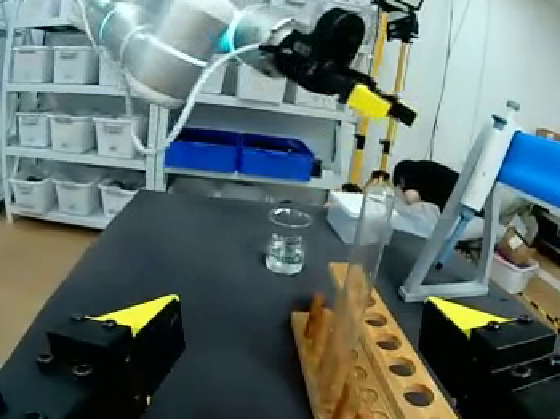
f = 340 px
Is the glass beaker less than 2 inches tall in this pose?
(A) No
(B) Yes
A

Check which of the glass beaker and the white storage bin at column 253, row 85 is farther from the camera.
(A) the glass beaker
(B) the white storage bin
B

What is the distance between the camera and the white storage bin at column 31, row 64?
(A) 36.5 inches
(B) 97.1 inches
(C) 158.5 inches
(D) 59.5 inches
D

